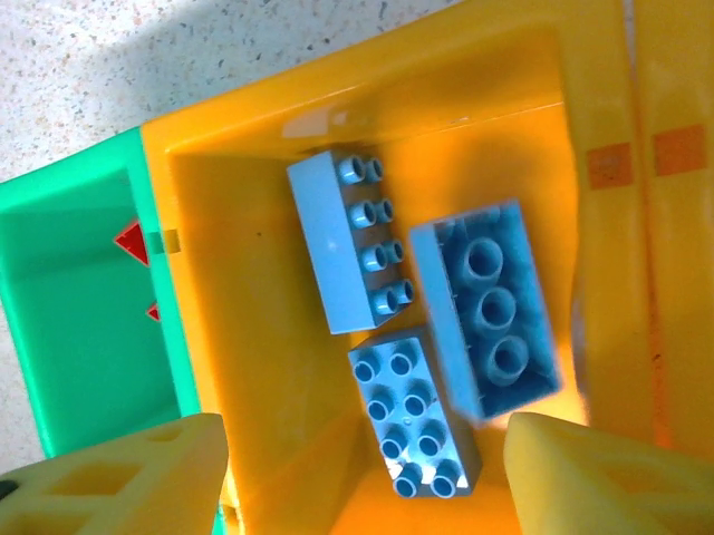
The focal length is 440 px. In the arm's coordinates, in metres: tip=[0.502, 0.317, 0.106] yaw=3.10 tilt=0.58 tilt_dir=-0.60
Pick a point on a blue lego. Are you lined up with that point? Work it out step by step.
Blue lego: at (343, 208)
Spot straight below the gripper: (441, 359)
Gap right in the picture ~ -0.037 m
Gap up in the picture ~ 0.046 m
Picture right, in the arm's axes = (cos(yaw), sin(yaw)) = (cos(3.10), sin(3.10)) = (-0.999, 0.042)
Picture up, in the arm's axes = (-sin(yaw), cos(yaw)) = (-0.042, -0.999)
Move = gap right * picture right + gap up * picture up = -0.037 * (-0.999, 0.042) + 0.046 * (-0.042, -0.999) = (0.035, -0.048) m
New position = tip + move = (0.502, 0.317) + (0.035, -0.048) = (0.537, 0.269) m
Length of the move = sqrt(0.035**2 + (-0.048)**2) = 0.059 m
Lined up (within 0.02 m)? 0.059 >= 0.02, so no
